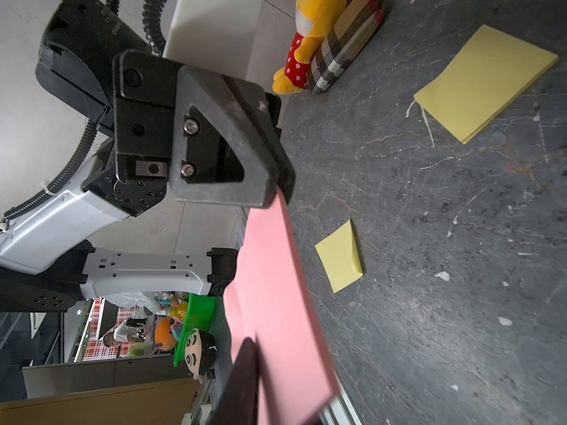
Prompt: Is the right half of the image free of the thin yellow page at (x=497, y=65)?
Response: No

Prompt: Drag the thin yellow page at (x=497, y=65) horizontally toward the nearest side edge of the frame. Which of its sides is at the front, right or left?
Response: Right

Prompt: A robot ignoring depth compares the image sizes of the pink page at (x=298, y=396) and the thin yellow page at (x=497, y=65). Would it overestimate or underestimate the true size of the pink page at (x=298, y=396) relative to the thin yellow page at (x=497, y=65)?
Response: Overestimate

